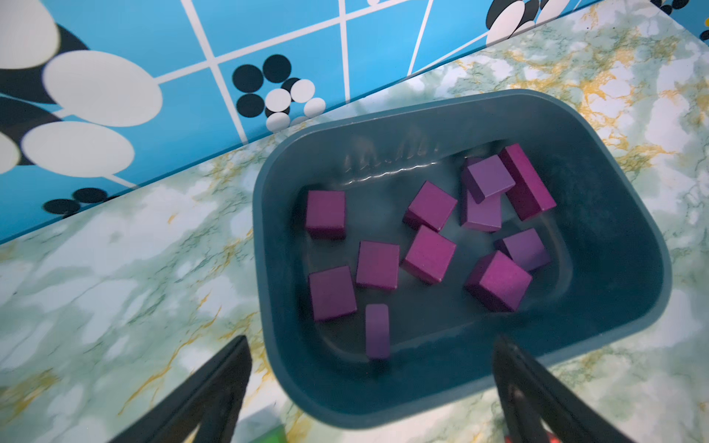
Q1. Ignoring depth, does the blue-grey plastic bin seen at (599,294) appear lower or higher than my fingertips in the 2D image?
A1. The blue-grey plastic bin seen at (599,294) is higher in the 2D image.

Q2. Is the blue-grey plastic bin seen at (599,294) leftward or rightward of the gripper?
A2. The blue-grey plastic bin seen at (599,294)? right.

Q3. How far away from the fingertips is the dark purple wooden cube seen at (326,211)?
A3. Looks like 4.3 inches.

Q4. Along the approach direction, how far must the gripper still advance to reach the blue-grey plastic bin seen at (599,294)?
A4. About 2.6 inches along the axis.

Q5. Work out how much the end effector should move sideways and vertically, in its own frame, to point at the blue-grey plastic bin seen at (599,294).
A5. Move 6.4 inches right and 1.6 inches down.

